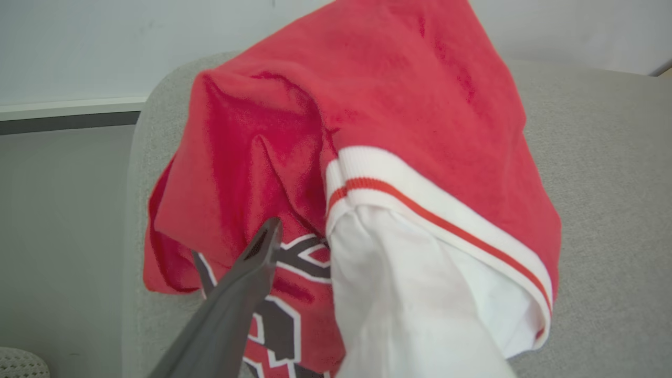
From the look of it, the spot at (79, 322) is 38.6 centimetres from the camera.
From the look of it, the spot at (197, 17) is 35.4 centimetres from the camera.
From the look of it, the spot at (91, 87) is 42.3 centimetres from the camera.
From the look of it, the spot at (78, 97) is 43.7 centimetres from the camera.
From the look of it, the spot at (87, 232) is 43.7 centimetres from the camera.
From the look of it, the spot at (75, 142) is 48.8 centimetres from the camera.
From the lens, the spot at (51, 48) is about 35.1 centimetres away.
The estimated distance from the spot at (79, 322) to the spot at (197, 17) is 49.8 centimetres.
